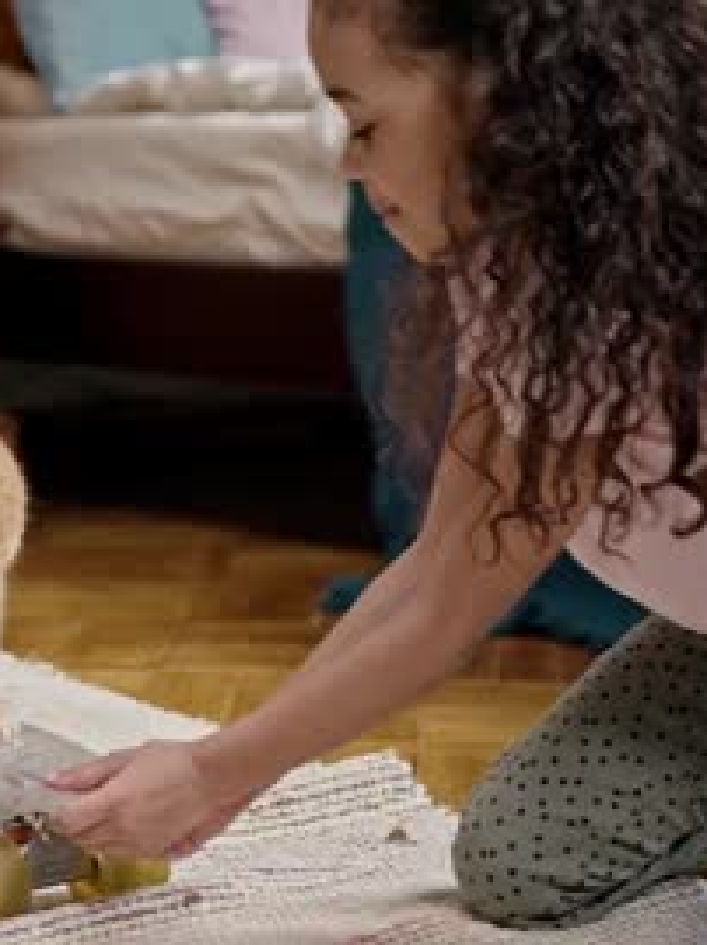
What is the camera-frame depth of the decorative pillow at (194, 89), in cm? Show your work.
Opposite edges: (79, 89), (320, 86)
Real span across the view ≈ 25.4 cm
Span in pixels = √((320 − 79)² + (89 − 86)²) = 241 px
Focal length ≈ 2220 px
Distance = focal length × real span / span in pixels = 2220 × 25.4 / 241 = 234.0 cm
